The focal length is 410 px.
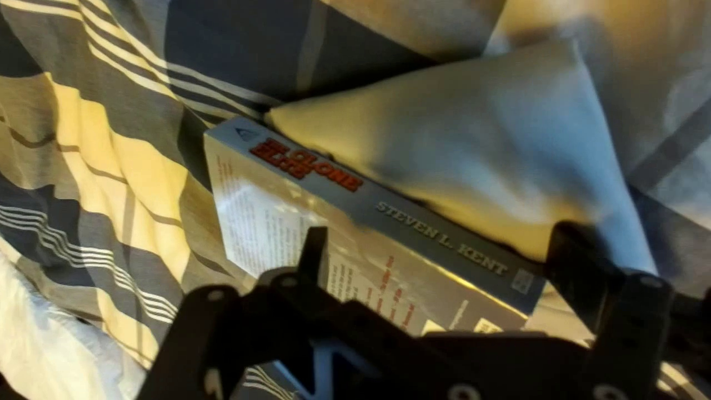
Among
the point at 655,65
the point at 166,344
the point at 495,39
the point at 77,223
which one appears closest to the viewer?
the point at 166,344

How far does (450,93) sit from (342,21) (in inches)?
2.67

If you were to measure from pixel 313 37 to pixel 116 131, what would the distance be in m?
0.191

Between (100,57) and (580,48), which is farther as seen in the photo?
(100,57)

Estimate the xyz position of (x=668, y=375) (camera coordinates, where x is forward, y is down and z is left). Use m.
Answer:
(0.194, 0.083, -0.147)

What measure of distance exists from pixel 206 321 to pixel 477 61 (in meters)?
0.125

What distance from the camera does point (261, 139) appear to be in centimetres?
21.1

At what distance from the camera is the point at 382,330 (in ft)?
0.292

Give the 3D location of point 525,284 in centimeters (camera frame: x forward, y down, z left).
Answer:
(15.8, 3.2, -6.5)

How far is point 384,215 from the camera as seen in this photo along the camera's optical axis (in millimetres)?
178

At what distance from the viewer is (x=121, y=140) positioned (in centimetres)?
30.8

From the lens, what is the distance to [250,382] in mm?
453

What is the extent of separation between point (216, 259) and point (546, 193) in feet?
0.860

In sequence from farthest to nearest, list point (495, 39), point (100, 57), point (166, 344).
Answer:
point (100, 57), point (495, 39), point (166, 344)

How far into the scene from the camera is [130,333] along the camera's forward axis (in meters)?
0.543

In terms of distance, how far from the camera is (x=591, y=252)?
13.6cm

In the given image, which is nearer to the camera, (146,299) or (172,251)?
(172,251)

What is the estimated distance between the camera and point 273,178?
19.7cm

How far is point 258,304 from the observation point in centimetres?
11.3

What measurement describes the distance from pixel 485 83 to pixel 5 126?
457 millimetres

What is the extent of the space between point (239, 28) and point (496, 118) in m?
0.140

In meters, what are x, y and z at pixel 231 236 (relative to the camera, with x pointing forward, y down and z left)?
(0.252, 0.022, 0.079)

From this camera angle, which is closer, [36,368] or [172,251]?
[172,251]
